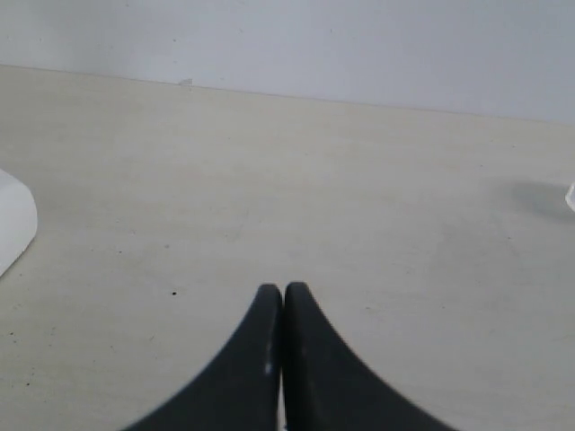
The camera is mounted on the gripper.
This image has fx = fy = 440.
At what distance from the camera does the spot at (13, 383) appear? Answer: 0.280 m
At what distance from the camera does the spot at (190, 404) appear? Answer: 0.065 m
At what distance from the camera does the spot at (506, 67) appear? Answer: 0.616 m
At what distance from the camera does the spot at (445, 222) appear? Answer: 0.446 m
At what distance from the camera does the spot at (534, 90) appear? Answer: 0.631 m
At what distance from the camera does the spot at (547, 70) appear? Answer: 0.613 m
